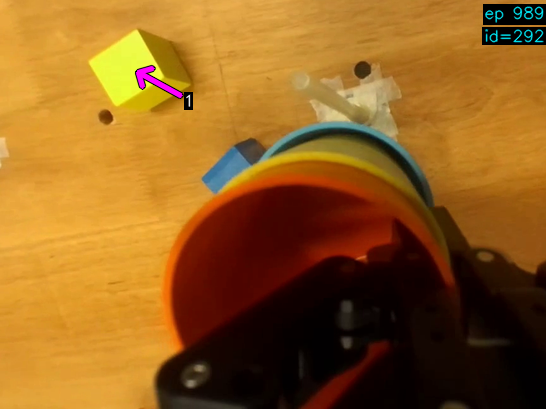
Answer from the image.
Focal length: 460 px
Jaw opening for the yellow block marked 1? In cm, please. about 4.4 cm
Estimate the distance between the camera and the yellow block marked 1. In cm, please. about 24.3 cm
